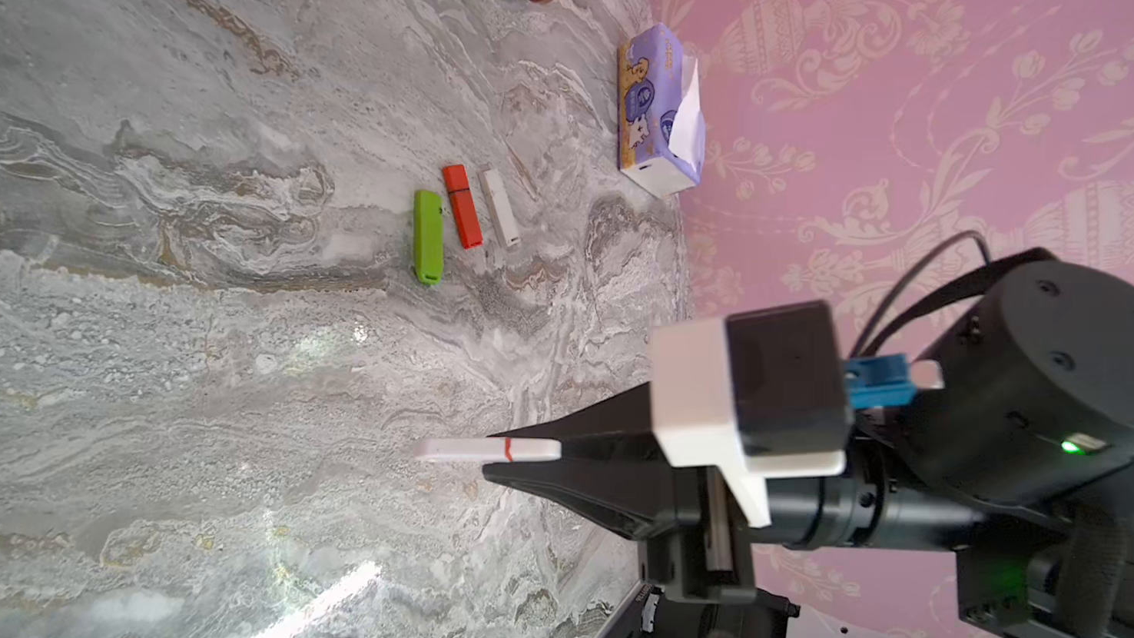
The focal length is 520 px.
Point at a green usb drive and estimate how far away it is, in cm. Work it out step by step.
Pixel: (426, 200)
Endpoints: (428, 191), (428, 284)
Span in pixels = 284 - 191 = 93 px
Physical span ≈ 5.9 cm
Depth = focal length · physical span / span in pixels = 520 · 5.9 / 93 = 33.0 cm
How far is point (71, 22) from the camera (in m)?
0.217
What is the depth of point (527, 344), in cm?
43.2
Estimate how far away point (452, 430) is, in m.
0.365
